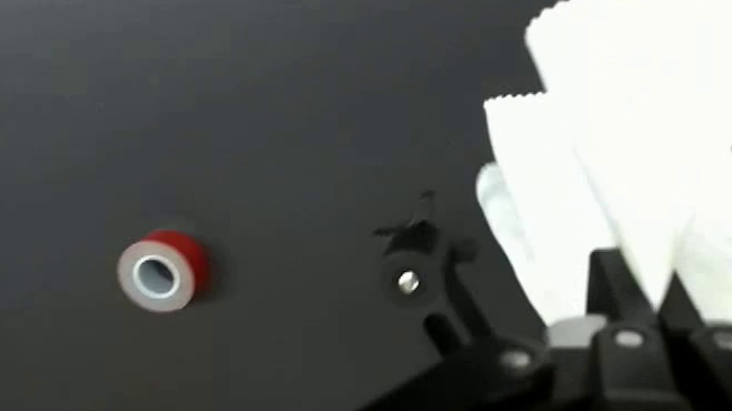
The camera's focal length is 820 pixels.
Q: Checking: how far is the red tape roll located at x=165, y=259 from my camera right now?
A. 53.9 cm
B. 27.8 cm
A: A
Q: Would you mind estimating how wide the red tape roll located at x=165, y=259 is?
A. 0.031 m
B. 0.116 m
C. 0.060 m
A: C
